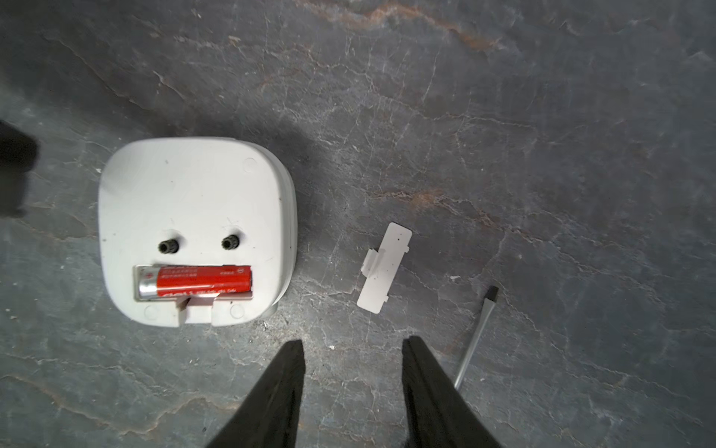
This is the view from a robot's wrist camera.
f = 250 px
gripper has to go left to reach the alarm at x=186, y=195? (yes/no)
Yes.
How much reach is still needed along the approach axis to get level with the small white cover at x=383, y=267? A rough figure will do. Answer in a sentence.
The remaining forward travel before the fingers are even with the small white cover at x=383, y=267 is 8 centimeters.
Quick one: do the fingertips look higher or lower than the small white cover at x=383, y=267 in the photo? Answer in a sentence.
The fingertips are lower in the photo.
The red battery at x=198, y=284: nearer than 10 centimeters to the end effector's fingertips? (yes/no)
Yes.
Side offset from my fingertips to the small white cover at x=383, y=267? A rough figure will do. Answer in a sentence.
The left/right gap between the gripper fingers and the small white cover at x=383, y=267 measures 2 centimeters to the right.
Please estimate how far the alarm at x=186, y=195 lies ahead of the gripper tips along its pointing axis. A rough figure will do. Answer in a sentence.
In the gripper's forward direction, the gap from the tips to the alarm at x=186, y=195 measures 5 centimeters.
